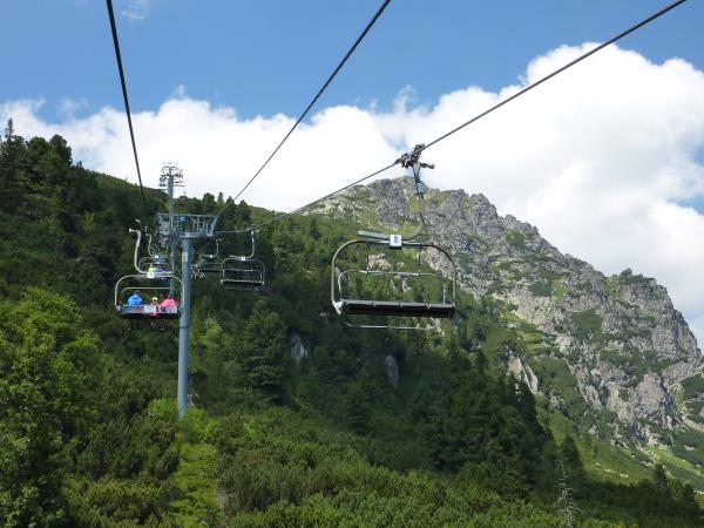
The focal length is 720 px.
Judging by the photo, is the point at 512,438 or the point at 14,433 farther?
the point at 512,438

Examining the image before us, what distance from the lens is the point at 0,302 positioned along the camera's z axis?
104ft

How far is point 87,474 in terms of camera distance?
82.4 ft

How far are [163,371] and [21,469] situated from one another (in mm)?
24828

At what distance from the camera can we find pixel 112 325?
150ft

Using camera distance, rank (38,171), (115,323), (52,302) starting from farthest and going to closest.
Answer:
(38,171) > (115,323) > (52,302)

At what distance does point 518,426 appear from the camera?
60750 millimetres

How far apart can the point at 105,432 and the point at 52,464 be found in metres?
7.48

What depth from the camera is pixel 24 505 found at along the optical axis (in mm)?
18328

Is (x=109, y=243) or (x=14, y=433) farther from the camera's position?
(x=109, y=243)

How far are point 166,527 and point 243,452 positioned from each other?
409 inches

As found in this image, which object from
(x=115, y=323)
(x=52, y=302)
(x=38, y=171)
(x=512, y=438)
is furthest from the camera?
(x=38, y=171)

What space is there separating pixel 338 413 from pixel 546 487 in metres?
18.8

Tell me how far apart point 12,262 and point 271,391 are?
24.8m

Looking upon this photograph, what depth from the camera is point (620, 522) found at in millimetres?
40156

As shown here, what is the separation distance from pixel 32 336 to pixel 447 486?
22339 millimetres

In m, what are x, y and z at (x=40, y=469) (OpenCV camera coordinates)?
(-8.56, 5.66, 19.73)

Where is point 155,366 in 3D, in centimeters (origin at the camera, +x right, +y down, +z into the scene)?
(-1208, 631, 4416)

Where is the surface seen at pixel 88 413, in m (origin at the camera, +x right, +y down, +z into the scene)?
(-9.59, 5.45, 26.17)

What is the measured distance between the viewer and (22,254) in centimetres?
5056

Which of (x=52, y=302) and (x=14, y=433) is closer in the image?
(x=14, y=433)

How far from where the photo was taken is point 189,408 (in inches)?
1315

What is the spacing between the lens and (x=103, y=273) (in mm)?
57750
